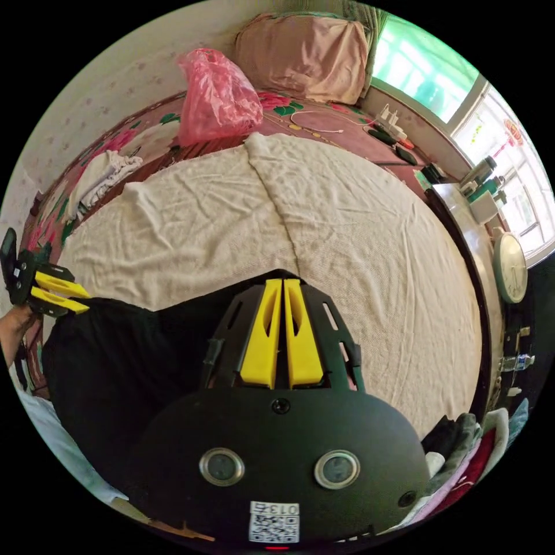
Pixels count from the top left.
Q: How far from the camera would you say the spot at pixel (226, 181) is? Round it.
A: 21 cm
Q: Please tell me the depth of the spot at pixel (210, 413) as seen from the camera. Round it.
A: 4 cm
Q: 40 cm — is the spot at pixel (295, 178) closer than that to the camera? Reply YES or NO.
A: YES
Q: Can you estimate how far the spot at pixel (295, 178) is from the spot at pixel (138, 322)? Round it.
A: 29 cm
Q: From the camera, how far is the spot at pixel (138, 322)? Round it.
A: 14 cm
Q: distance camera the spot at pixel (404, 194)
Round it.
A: 26 cm
